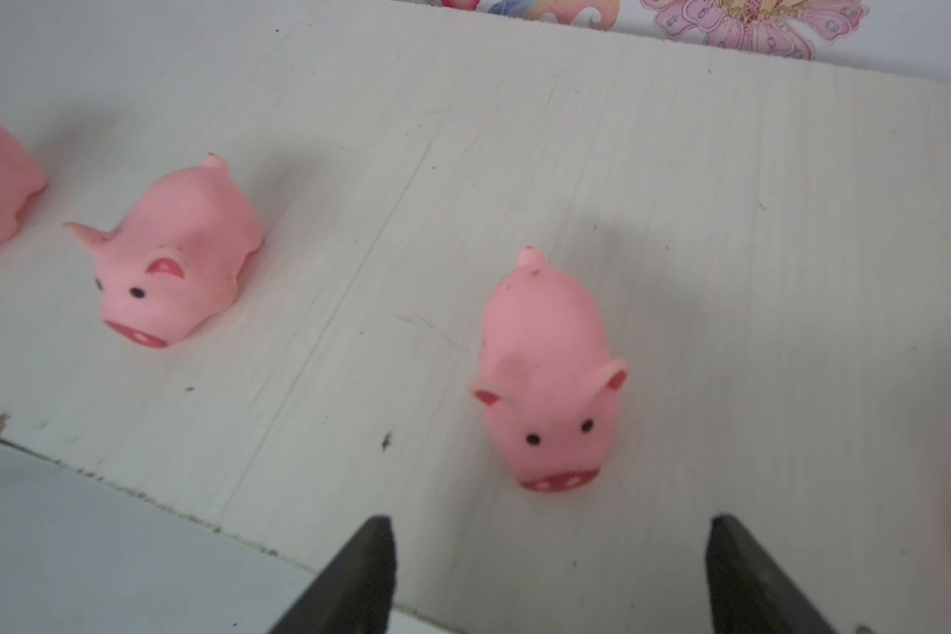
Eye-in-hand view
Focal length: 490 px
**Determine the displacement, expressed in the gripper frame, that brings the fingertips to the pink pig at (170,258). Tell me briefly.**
It needs 9.4 cm left, 3.5 cm up and 4.5 cm forward.

